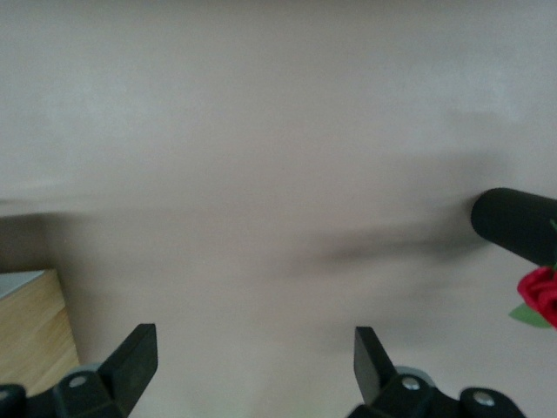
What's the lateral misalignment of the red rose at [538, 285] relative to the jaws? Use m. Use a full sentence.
Compared with the fingertips, the red rose at [538, 285] sits off to the side by 0.214 m to the right.
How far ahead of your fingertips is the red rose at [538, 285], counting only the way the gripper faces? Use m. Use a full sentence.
Projected onto the approach axis, the distance from the fingertips to the red rose at [538, 285] comes to 0.096 m.
